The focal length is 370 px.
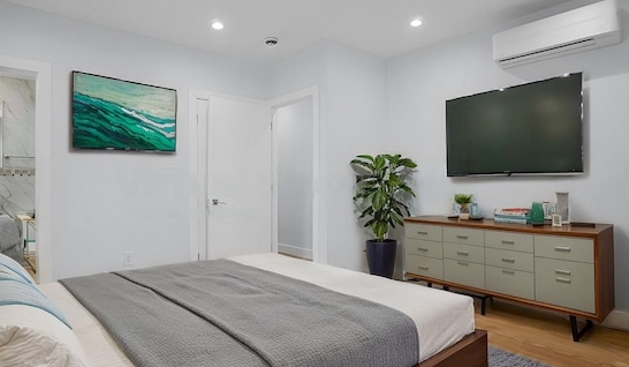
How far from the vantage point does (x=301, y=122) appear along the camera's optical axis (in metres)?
5.85

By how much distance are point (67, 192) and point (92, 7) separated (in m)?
1.58

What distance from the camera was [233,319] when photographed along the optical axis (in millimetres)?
1450

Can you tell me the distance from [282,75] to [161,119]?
1.50 meters

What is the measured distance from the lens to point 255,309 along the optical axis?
5.13 feet

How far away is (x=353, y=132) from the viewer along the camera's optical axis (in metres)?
4.10

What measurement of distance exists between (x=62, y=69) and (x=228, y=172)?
1.81 m

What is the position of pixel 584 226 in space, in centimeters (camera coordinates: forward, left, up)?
(285, -199, -32)

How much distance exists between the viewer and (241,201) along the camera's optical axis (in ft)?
14.1

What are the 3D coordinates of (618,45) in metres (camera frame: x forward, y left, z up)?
(2.94, -2.28, 1.03)

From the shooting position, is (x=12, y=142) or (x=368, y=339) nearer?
(x=368, y=339)

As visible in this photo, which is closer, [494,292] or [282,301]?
[282,301]

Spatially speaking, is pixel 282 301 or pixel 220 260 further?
pixel 220 260

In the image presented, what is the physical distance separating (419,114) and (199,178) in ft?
8.24

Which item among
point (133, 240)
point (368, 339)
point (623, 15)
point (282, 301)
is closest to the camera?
point (368, 339)

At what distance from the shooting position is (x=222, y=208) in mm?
4127

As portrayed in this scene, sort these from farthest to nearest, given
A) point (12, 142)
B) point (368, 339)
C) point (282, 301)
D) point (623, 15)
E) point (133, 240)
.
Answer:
point (12, 142)
point (133, 240)
point (623, 15)
point (282, 301)
point (368, 339)

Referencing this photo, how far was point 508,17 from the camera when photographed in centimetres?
346

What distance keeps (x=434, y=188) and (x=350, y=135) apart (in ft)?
3.49

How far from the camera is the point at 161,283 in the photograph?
1.99 m

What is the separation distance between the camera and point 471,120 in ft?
12.1

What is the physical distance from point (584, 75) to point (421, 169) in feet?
5.34

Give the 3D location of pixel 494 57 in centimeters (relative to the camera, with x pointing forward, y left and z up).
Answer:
(338, -158, 110)
